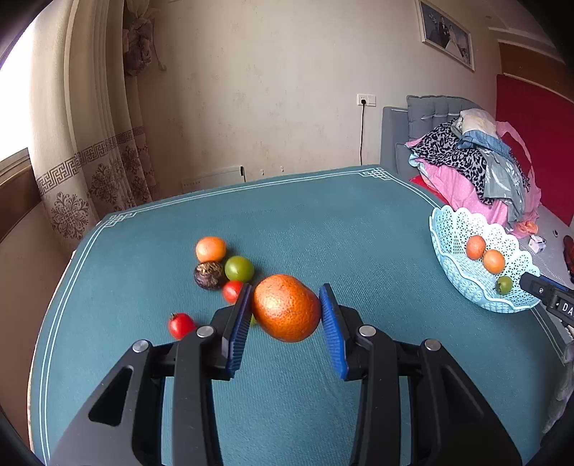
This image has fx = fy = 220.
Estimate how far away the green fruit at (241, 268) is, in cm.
25.8
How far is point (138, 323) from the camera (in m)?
0.204
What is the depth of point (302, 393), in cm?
15.5
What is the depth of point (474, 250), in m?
0.243
